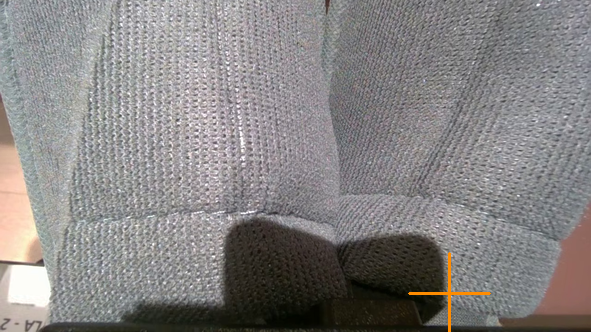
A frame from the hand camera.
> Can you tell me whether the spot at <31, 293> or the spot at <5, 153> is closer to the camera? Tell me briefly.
Looks like the spot at <31, 293>.
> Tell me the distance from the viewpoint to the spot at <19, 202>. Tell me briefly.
Approximately 66.8 centimeters.
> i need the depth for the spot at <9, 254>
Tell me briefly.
Somewhere near 62.0 centimeters.
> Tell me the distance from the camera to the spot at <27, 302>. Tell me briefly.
Looks like 37.4 centimeters.
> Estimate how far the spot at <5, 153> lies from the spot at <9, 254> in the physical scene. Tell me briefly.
They're about 25.9 centimeters apart.
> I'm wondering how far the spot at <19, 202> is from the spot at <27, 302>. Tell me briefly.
Around 42.2 centimeters.
